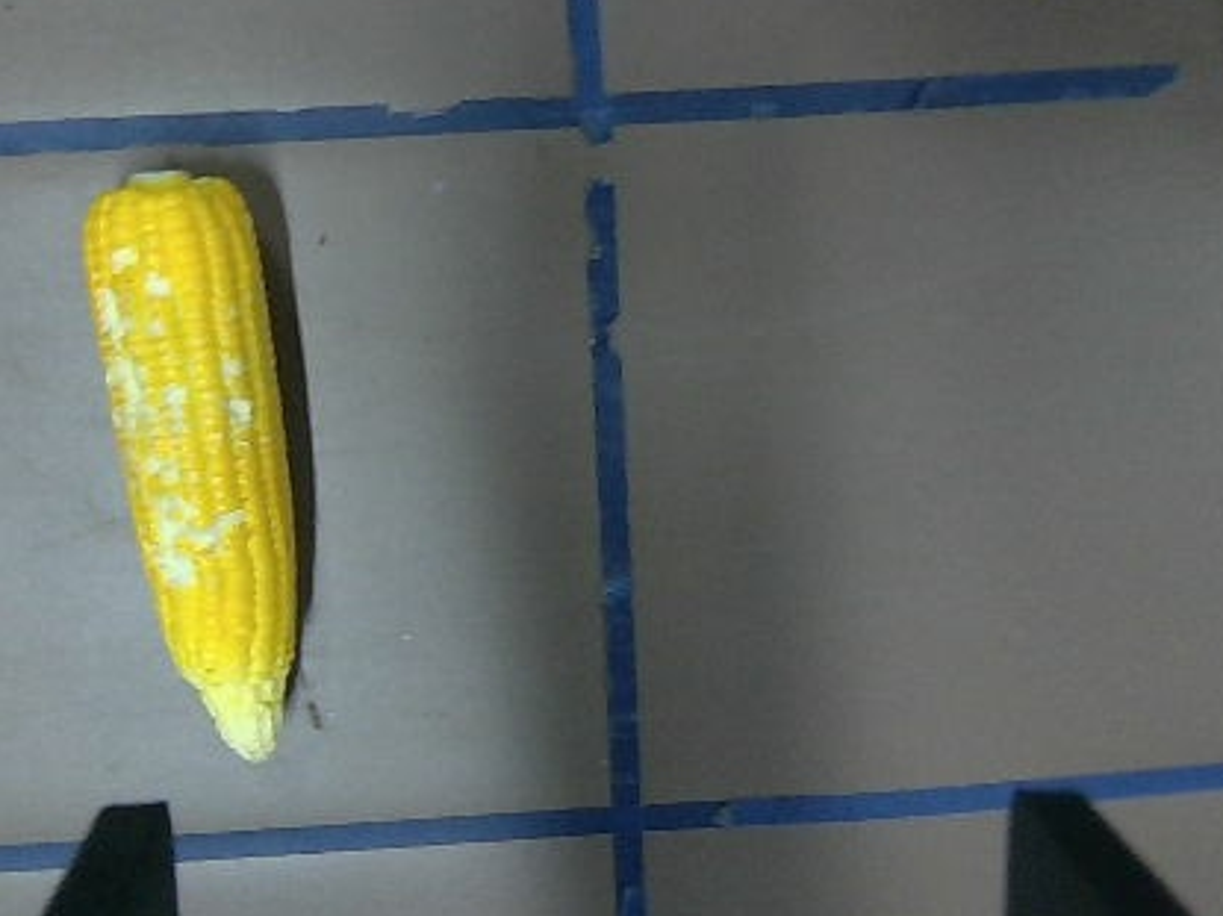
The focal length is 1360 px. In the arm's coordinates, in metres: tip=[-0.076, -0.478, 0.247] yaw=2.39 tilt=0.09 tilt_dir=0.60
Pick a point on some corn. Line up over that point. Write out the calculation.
Corn: at (175, 275)
Spot straight below the gripper: (530, 367)
Gap right in the image ≈ -0.099 m
Gap up in the image ≈ 0.034 m
Image right, in the arm's axes = (cos(yaw), sin(yaw)) = (cos(2.39), sin(2.39)) = (-0.731, 0.683)
Image up, in the arm's axes = (-sin(yaw), cos(yaw)) = (-0.683, -0.731)
Move = gap right × image right + gap up × image up = -0.099 × (-0.731, 0.683) + 0.034 × (-0.683, -0.731) = (0.049, -0.092) m
New position = tip + move = (-0.076, -0.478) + (0.049, -0.092) = (-0.027, -0.570) m
Length of the move = √(0.049² + (-0.092)²) = 0.104 m
Lined up before the move (within 0.02 m)? 0.104 ≥ 0.02, so no
